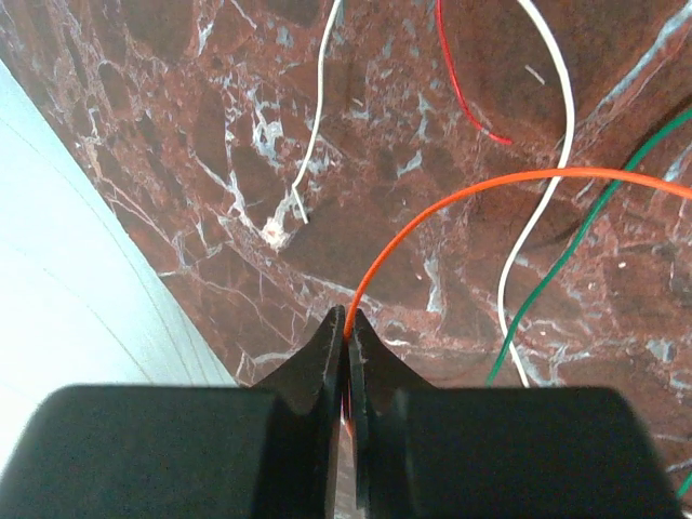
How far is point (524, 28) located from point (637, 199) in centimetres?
5.9

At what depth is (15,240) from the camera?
0.377 meters

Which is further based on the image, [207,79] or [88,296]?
[88,296]

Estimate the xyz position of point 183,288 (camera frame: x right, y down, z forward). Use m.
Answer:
(-0.139, 0.023, 0.358)

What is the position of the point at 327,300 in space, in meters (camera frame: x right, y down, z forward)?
(-0.011, 0.022, 0.240)

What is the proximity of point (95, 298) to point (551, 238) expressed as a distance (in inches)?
15.87

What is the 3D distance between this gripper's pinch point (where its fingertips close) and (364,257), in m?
0.059

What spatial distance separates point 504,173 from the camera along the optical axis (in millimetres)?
142

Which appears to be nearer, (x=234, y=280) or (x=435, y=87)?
(x=435, y=87)

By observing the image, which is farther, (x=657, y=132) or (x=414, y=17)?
(x=414, y=17)

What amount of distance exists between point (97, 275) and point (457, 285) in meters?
0.368

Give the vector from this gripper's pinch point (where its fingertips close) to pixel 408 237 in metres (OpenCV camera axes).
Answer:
(0.032, -0.028, 0.032)

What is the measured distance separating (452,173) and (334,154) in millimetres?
55

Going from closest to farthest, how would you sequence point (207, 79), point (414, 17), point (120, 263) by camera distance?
point (414, 17) → point (207, 79) → point (120, 263)

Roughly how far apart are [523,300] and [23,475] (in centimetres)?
15.9

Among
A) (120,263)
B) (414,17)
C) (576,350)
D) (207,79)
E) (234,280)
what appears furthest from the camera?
(120,263)

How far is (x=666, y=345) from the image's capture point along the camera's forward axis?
13.6 centimetres

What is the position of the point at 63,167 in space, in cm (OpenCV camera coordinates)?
(-28.5, -9.4, 41.9)

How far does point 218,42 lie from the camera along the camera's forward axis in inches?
7.64

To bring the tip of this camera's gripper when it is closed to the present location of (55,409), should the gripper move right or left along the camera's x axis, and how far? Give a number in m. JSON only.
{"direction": "left", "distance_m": 0.017}

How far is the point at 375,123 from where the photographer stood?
0.538 feet

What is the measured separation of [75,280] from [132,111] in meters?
0.205

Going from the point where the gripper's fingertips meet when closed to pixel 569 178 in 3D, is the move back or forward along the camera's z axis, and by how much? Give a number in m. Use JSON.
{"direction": "back", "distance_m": 0.020}

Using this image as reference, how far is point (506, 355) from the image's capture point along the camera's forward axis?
0.586 feet

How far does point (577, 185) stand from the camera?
0.129 m

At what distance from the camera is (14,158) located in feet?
1.305

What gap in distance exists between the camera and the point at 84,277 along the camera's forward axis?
0.399 meters
